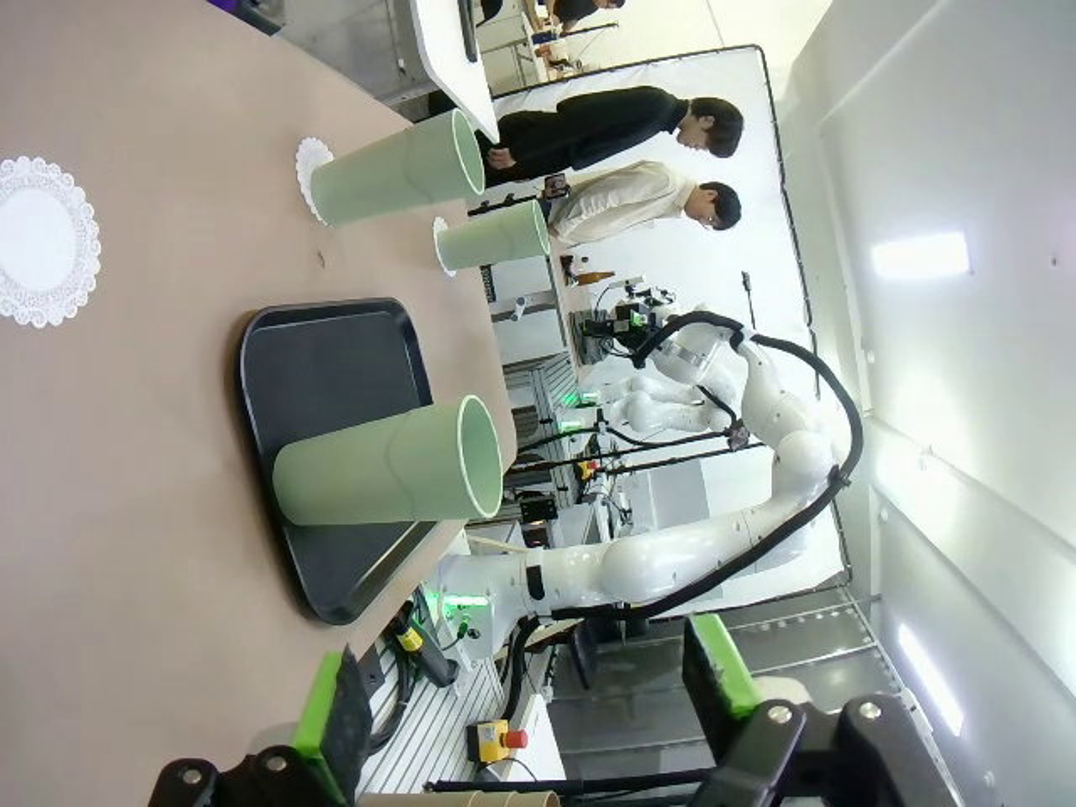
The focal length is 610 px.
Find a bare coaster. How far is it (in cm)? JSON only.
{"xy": [42, 236], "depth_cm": 23.7}
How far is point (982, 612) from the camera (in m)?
2.40
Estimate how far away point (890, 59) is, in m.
2.42
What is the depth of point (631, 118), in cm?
195.1
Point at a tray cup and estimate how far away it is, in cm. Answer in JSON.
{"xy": [389, 469], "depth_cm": 39.3}
